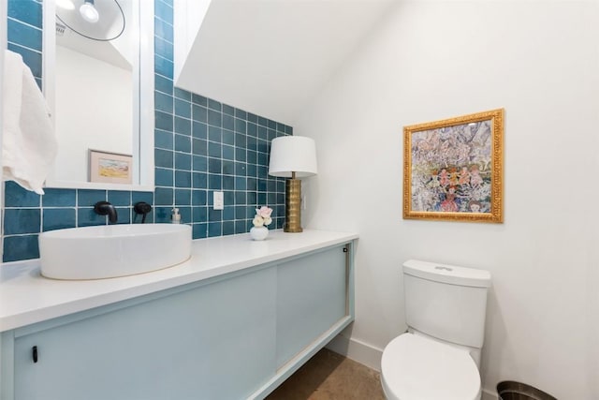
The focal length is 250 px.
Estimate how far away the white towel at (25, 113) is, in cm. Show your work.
Endpoints: (22, 57), (22, 187)
True span ≈ 35.2 cm
Span in pixels = 187 - 57 = 130 px
Depth = focal length · true span / span in pixels = 250 · 35.2 / 130 = 67.7 cm
